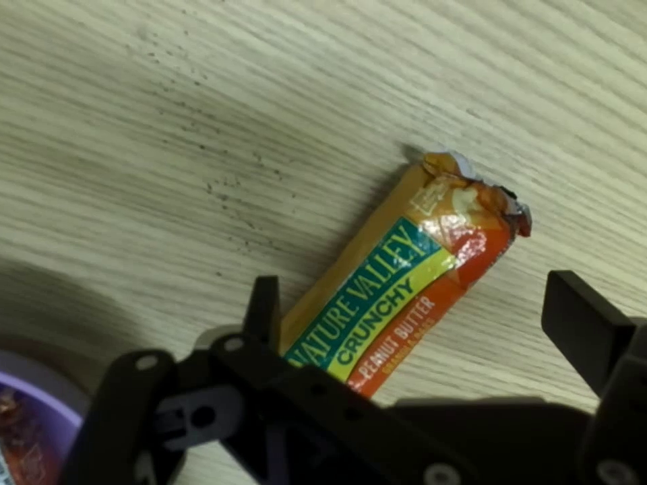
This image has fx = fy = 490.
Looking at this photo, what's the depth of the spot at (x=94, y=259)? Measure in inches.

6.7 in

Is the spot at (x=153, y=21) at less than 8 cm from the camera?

no

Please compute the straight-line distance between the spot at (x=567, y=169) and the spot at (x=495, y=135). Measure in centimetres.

3.3 cm

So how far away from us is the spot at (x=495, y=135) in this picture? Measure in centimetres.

18.0 cm

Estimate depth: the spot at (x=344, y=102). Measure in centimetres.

16.9 cm

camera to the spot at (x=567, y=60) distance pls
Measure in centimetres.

17.6 cm

